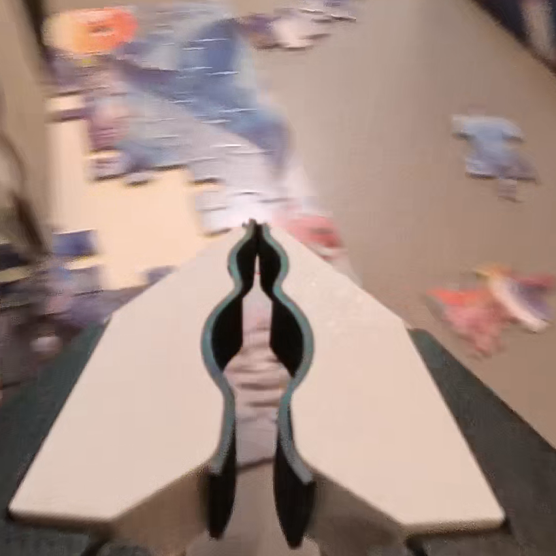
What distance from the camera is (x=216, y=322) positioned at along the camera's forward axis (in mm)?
97

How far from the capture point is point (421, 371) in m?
0.09

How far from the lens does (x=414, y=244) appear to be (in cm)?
25.3

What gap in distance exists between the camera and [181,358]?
87mm

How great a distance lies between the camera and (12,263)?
0.743 feet

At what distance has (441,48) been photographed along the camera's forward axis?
0.34 m

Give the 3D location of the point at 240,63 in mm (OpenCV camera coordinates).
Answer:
(-24, -131, 317)

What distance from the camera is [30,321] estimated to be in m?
0.21

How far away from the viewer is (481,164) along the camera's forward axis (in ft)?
0.94

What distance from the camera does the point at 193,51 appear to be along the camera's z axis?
0.32 metres
